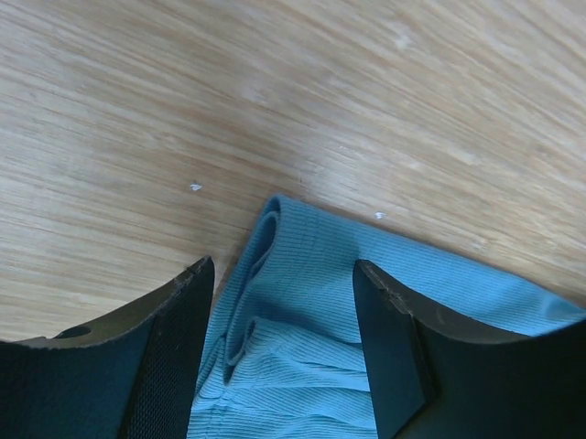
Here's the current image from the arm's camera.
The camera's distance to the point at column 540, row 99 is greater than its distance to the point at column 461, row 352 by 0.104 m.
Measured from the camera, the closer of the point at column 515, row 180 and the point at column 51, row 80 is the point at column 51, row 80.
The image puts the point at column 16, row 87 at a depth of 0.112 m.
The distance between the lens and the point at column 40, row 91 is 0.114 m.
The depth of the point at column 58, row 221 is 0.131 m.
